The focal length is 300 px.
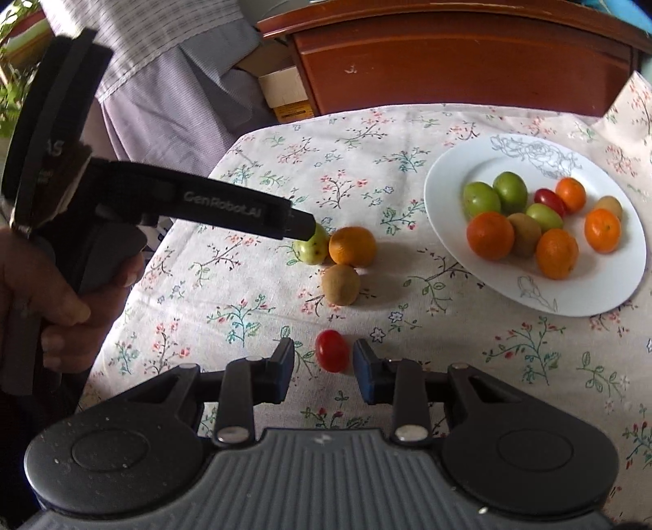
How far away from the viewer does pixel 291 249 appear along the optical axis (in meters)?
0.253

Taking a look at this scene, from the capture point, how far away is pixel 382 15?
23.6cm

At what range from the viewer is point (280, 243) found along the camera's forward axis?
0.262 meters

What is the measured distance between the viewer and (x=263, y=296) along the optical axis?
0.756ft

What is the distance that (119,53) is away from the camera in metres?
0.346

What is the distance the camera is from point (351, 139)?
0.334m

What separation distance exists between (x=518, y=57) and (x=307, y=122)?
0.957ft

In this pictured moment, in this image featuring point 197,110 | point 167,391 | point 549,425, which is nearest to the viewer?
point 549,425

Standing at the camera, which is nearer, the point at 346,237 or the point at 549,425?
the point at 549,425

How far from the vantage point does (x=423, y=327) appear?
6.99 inches

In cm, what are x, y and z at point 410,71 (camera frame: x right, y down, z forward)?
(10.5, -23.8, 28.8)

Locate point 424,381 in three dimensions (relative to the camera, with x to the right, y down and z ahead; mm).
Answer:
(30, 31, 80)

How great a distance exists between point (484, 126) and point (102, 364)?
468 millimetres

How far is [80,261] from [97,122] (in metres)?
0.661

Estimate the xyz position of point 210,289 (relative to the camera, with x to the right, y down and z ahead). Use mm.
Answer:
(-97, 14, 252)

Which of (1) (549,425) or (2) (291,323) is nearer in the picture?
(1) (549,425)

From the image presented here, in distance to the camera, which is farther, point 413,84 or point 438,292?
point 413,84

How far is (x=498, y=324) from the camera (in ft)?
0.526

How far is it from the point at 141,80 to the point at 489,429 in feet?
2.114

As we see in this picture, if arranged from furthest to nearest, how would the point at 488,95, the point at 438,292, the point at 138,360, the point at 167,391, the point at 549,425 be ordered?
the point at 488,95, the point at 138,360, the point at 438,292, the point at 167,391, the point at 549,425

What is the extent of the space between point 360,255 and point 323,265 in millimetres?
38

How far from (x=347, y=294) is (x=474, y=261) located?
85 millimetres

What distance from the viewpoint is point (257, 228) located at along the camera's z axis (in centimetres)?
13.5
